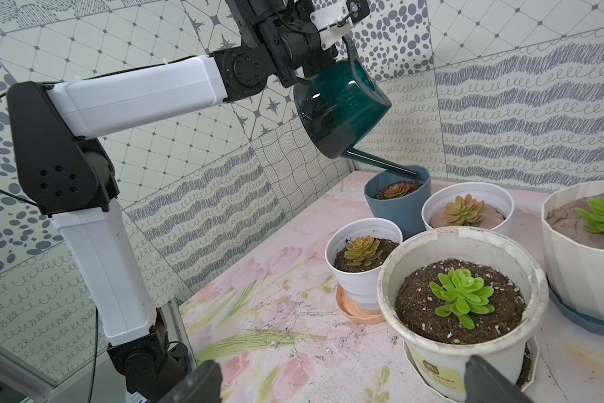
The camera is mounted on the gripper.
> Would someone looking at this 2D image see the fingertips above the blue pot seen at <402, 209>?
No
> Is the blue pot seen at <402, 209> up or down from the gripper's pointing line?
Down
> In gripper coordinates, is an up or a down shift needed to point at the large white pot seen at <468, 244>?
Down
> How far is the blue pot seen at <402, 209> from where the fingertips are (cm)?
About 42.1 cm
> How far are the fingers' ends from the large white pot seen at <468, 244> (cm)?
About 29.5 cm
